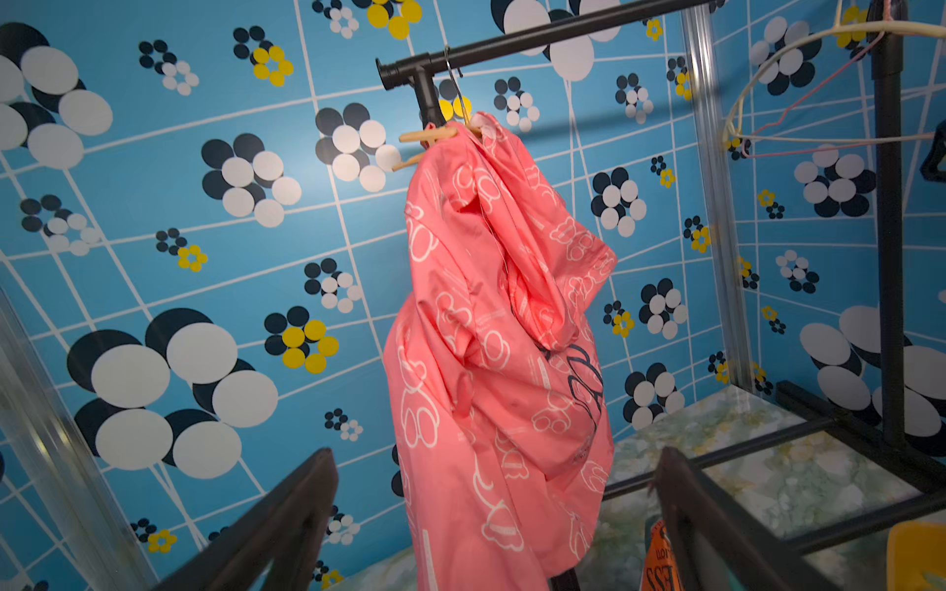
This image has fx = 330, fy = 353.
**How much approach distance remains between the fingertips and the red-trimmed garment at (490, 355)?**
About 142 millimeters along the axis.

**What lateral offset do the fingertips have to make up to be aligned with the red-trimmed garment?**
Approximately 2 millimeters right.

